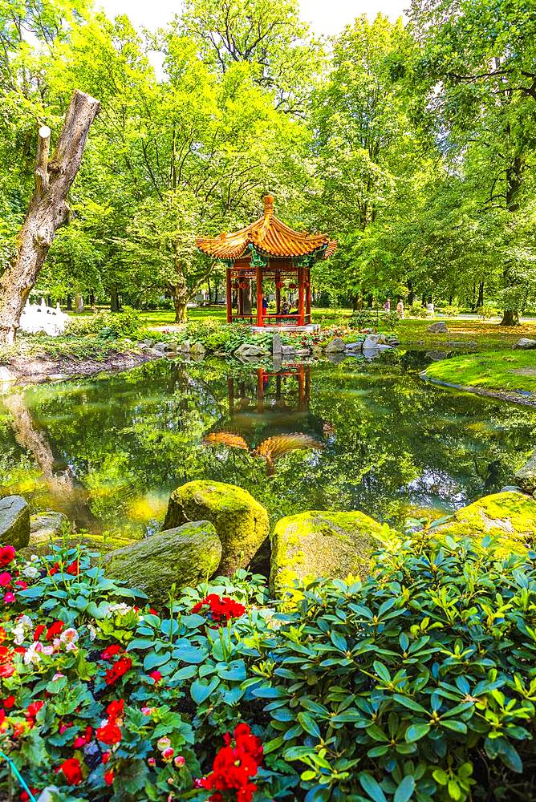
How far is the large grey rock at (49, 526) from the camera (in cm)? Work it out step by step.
Opposite edges: (30, 524), (69, 524)
Physical size ≈ 32.1 cm
Size in pixels = 69 - 30 = 39 px
Focal length ≈ 440 px
Depth = focal length × physical size / size in pixels = 440 × 32.1 / 39 = 362.2 cm
